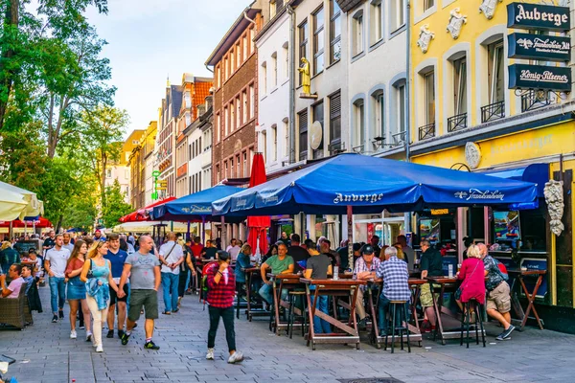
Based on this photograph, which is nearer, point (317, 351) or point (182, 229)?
point (317, 351)

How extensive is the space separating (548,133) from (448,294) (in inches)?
142

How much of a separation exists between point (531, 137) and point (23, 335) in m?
10.1

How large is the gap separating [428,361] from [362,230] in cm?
1461

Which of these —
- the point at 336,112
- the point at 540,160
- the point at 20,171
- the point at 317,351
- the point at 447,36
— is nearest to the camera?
the point at 317,351

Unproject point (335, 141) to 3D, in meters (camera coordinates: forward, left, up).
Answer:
(27.44, -1.71, 1.78)

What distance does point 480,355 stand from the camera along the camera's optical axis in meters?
11.3

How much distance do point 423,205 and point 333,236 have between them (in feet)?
40.0

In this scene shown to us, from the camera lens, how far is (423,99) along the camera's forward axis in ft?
67.9

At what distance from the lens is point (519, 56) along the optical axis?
44.1 feet

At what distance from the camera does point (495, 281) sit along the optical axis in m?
13.0

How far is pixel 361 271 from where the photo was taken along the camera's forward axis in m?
13.1

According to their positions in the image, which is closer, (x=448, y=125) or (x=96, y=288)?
(x=96, y=288)

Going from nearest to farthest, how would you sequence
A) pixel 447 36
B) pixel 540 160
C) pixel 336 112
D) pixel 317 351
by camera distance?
pixel 317 351, pixel 540 160, pixel 447 36, pixel 336 112

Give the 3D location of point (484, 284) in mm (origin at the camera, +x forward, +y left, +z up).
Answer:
(12422, -3158, -1498)

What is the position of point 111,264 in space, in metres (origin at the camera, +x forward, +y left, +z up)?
(13.38, 3.04, -1.27)

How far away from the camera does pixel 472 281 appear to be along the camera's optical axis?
1212 centimetres

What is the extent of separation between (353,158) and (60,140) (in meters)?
33.2

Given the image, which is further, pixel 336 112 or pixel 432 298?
pixel 336 112

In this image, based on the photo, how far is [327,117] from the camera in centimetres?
2825

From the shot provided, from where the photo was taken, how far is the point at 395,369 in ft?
33.6

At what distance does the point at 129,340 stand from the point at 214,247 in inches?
361

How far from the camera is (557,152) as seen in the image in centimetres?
1420
